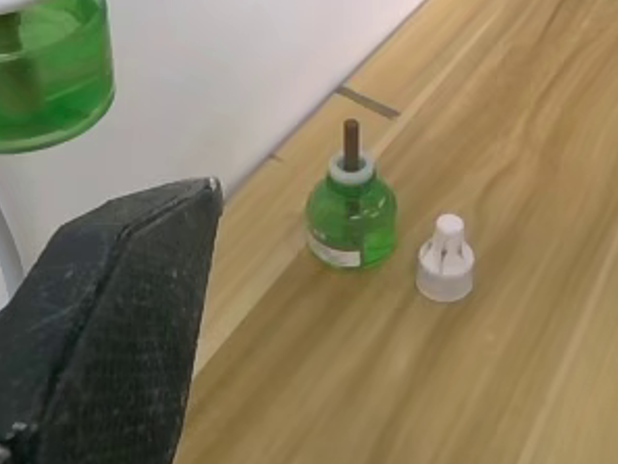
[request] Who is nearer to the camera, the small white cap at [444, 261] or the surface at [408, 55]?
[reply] the small white cap at [444, 261]
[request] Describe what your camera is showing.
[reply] A small green bottle with a dark rod sticking out of its top stands beside a white plastic cap on a wooden surface, with a black gripper part at the lower left and another green container at the upper left.
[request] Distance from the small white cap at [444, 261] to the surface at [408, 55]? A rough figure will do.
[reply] 207 mm
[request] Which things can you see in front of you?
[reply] Two green liquid containers, a white cap, a wooden surface
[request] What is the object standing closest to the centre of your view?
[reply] A green liquid bottle with a dark wick
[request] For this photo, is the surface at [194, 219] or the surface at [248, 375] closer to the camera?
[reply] the surface at [194, 219]
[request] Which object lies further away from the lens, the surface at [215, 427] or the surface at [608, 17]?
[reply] the surface at [608, 17]
